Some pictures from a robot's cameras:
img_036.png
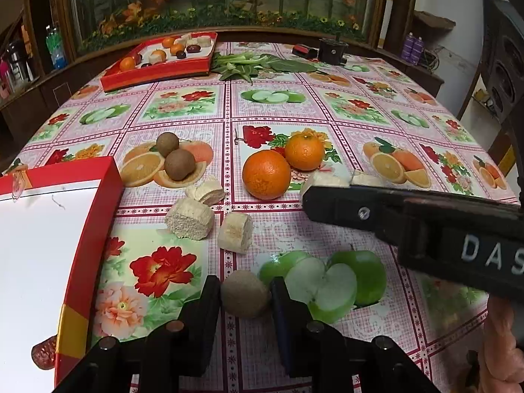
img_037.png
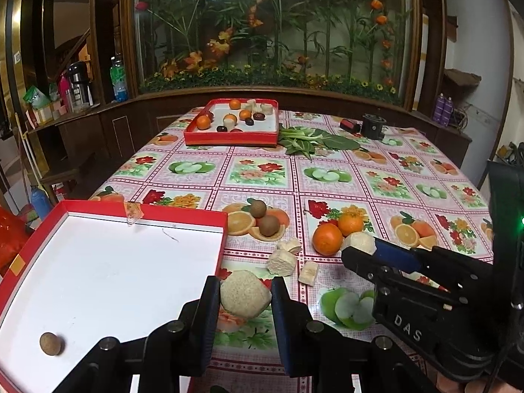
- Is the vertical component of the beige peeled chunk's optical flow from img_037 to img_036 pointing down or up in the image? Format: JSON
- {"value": "up"}
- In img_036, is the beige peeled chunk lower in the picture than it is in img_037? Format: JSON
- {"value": "no"}
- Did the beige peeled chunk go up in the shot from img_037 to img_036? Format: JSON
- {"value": "yes"}
